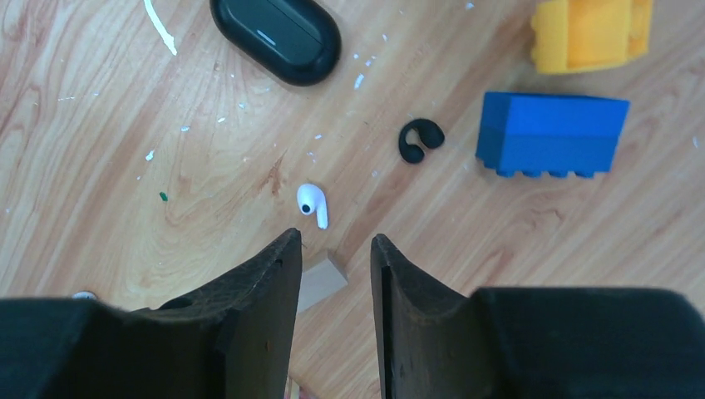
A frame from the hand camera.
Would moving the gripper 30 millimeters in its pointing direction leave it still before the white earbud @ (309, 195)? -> Yep.
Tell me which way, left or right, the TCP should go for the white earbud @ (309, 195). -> Left.
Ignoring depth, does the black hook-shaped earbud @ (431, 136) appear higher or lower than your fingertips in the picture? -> Higher.
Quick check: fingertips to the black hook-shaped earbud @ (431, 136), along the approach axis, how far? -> 7.2 centimeters.
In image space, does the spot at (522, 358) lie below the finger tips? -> Yep.
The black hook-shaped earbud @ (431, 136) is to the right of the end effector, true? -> Yep.
